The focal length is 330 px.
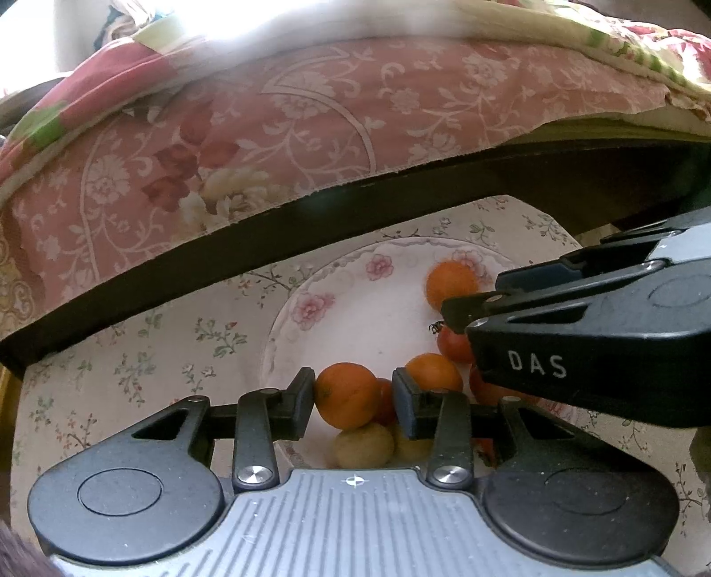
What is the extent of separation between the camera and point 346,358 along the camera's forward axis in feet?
0.678

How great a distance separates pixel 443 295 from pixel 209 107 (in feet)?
0.689

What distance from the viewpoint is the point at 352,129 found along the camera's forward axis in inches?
9.06

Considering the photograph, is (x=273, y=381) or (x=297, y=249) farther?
(x=297, y=249)

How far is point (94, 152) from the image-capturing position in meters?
0.179

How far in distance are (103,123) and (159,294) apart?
0.157m

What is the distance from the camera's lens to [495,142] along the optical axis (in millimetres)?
260

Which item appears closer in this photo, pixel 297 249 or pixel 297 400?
pixel 297 400

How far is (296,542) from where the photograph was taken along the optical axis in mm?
44

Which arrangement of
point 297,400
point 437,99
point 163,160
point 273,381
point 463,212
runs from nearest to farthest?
point 297,400 < point 273,381 < point 163,160 < point 437,99 < point 463,212

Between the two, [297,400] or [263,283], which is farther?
[263,283]

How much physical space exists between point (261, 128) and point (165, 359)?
192mm

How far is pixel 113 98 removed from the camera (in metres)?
0.151

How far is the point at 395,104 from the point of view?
0.227 metres

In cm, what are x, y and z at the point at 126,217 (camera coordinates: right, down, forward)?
(-17.9, -6.5, 21.0)

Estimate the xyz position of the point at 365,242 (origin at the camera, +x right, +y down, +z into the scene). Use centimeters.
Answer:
(0.9, -5.0, 28.2)

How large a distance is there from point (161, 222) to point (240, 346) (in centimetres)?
11.5

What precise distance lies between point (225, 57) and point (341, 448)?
25.7cm

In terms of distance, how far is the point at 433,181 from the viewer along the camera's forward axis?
275 mm

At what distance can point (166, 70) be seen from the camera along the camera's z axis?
0.156 meters

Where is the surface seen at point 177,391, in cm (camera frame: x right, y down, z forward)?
(-12.9, 6.7, 21.2)

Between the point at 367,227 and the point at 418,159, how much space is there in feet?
0.245

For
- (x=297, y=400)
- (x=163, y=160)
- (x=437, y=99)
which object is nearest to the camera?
(x=297, y=400)
